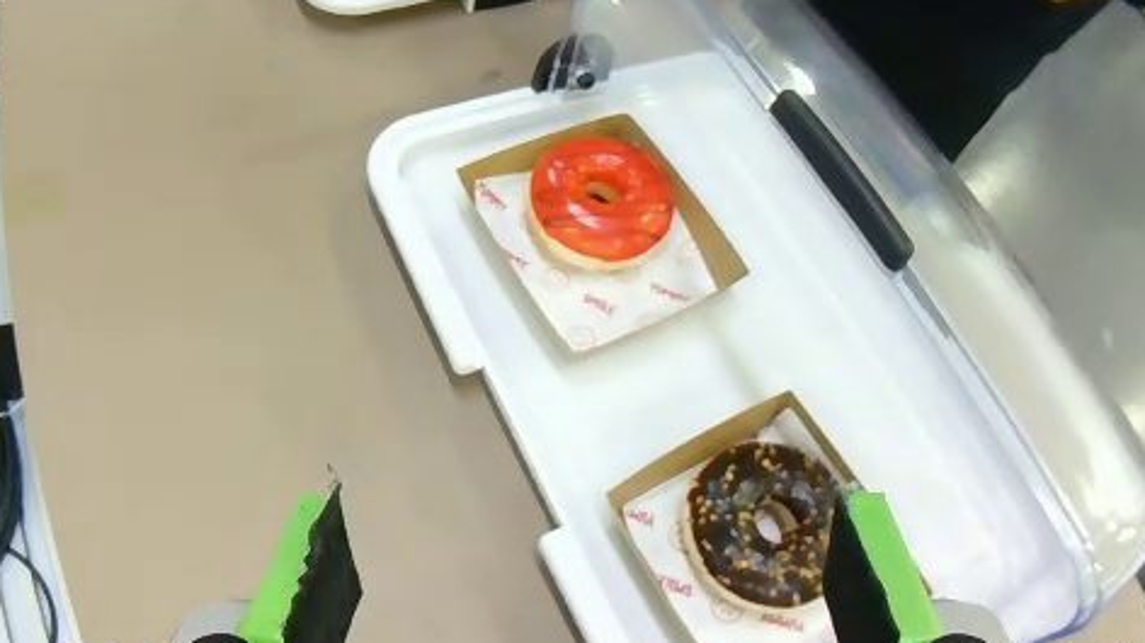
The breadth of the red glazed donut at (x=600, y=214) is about 86 mm.
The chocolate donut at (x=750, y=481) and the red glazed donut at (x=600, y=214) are 180 mm apart.
